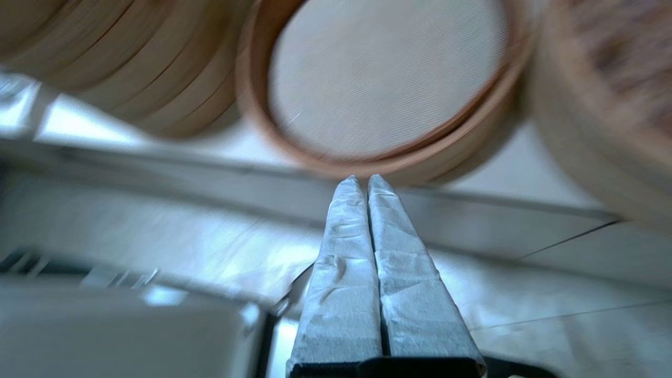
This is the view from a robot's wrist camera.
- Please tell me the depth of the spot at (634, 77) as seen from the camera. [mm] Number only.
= 205
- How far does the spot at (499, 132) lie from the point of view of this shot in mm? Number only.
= 319
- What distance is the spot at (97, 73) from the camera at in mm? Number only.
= 310
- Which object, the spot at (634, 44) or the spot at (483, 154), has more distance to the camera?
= spot at (483, 154)
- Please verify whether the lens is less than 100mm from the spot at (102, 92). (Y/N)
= N.
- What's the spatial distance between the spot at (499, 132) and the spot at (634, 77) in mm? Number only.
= 119
